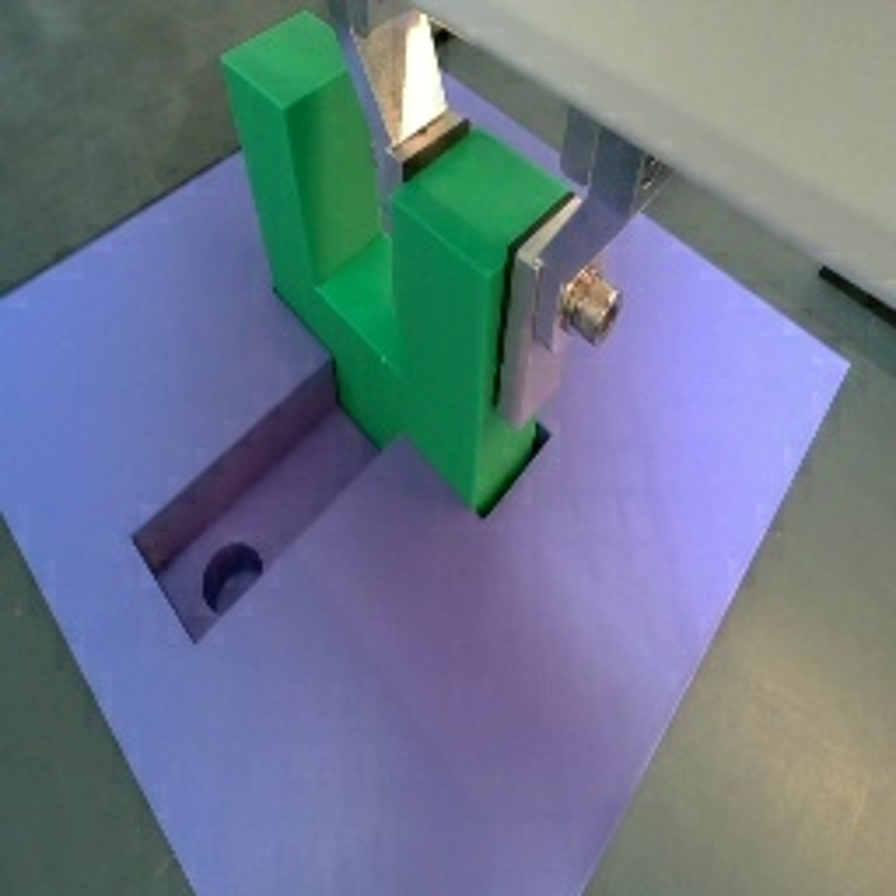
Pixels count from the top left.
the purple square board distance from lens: 0.139 m
